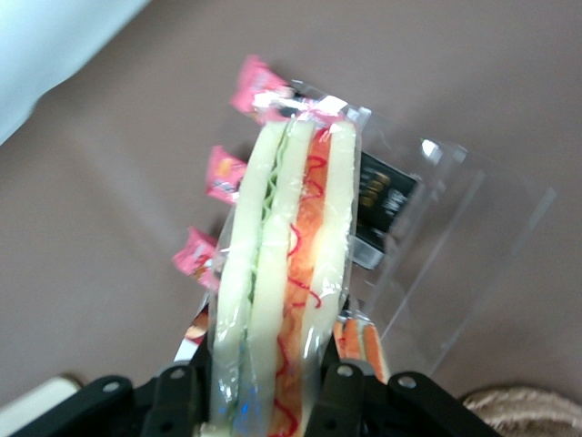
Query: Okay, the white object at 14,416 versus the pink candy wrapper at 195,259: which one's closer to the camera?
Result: The pink candy wrapper.
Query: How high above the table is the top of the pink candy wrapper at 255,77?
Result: About 0.070 meters.
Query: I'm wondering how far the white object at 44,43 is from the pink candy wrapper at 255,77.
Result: About 0.293 meters.
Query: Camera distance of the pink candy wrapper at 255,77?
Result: About 0.358 meters.
